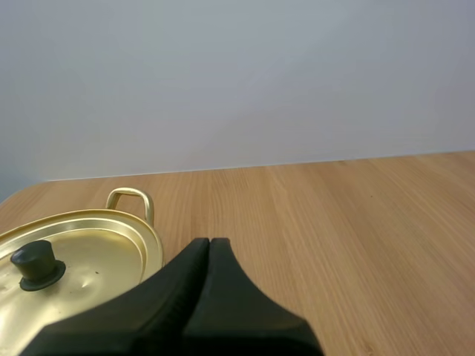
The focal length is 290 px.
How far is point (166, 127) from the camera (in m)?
0.47
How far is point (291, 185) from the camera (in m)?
0.44
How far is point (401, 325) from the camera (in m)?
0.24
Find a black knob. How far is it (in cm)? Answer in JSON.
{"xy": [37, 262], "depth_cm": 19.3}
